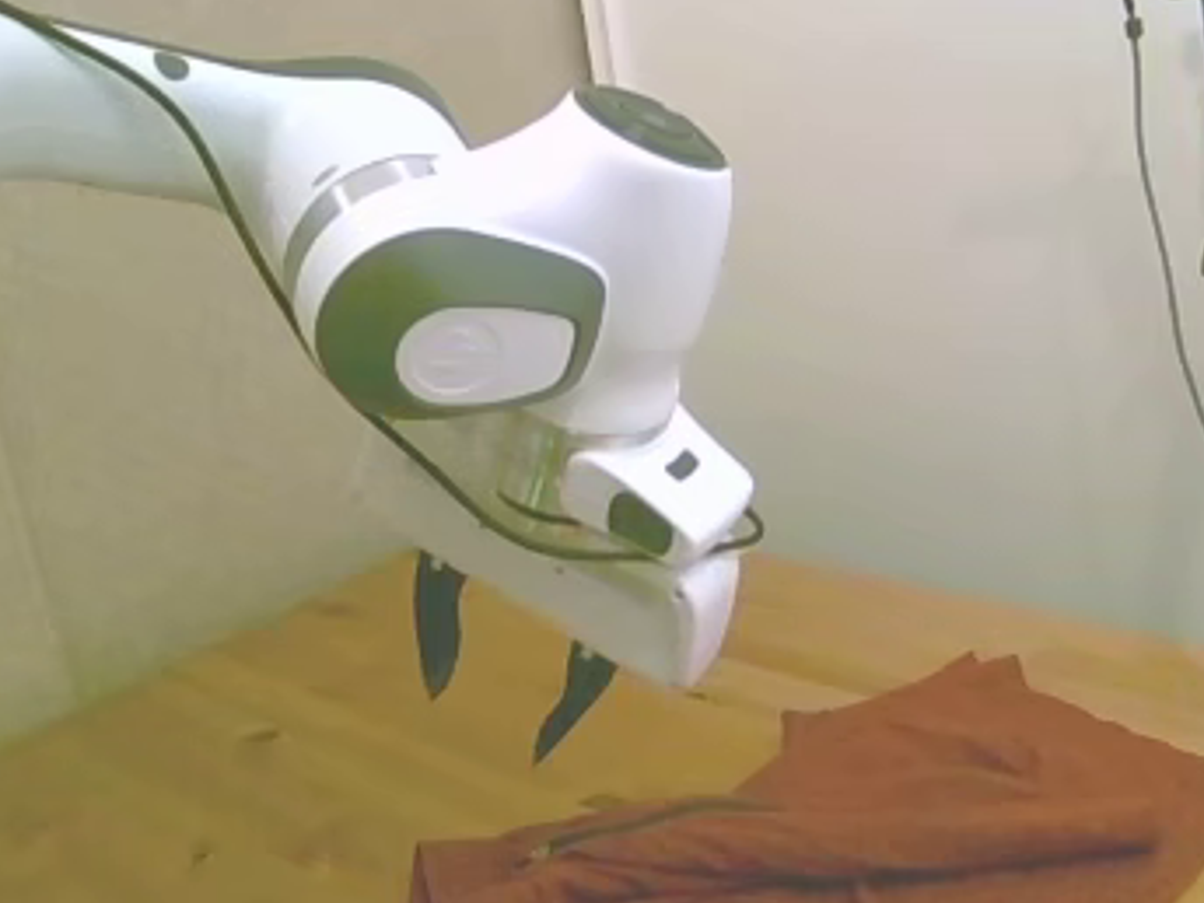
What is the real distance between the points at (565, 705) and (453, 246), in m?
0.283
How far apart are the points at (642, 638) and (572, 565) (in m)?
0.047
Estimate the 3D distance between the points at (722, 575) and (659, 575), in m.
0.029
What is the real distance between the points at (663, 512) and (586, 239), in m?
0.130
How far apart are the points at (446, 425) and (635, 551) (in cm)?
11.3
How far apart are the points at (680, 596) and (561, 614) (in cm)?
7.4
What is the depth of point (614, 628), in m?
0.647
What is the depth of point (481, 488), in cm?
65.7
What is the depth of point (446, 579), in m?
0.694
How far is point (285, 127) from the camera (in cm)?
57.2
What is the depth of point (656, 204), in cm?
54.2
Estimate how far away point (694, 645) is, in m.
0.626
